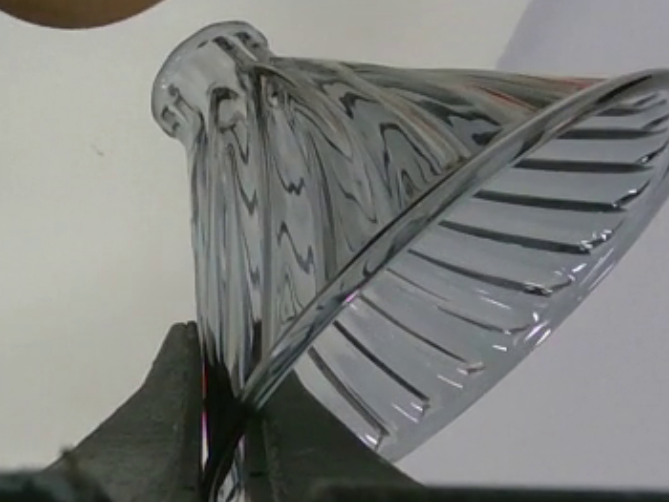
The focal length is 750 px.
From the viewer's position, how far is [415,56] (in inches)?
21.52

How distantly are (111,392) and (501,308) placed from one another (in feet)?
1.242

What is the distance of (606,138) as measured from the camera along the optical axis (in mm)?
149

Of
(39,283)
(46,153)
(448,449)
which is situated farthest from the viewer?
(448,449)

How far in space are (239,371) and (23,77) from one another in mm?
251

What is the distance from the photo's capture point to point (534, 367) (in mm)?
662

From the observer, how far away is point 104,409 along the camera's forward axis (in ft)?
1.639

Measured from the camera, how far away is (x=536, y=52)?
2.131 feet

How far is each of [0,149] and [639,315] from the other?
0.495 metres

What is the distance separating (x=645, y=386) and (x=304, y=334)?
1.881ft

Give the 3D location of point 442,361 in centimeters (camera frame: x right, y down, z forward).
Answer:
(2.5, 2.6, 18.1)

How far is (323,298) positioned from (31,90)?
10.15 inches

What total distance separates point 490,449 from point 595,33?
36.2 cm

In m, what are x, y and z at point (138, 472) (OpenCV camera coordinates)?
(-0.019, 0.022, 0.072)

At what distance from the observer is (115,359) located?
47.7cm

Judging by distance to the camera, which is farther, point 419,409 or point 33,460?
point 33,460

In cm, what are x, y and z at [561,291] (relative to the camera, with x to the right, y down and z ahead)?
(5.0, 0.9, 17.5)

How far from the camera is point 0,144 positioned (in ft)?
1.041

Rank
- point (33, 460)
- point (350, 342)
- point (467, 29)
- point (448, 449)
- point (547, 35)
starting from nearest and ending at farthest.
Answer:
point (350, 342) < point (33, 460) < point (467, 29) < point (547, 35) < point (448, 449)

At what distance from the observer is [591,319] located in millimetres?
636

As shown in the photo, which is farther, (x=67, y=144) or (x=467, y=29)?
(x=467, y=29)

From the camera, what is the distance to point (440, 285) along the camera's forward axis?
6.92 inches

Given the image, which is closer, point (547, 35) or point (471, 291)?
point (471, 291)
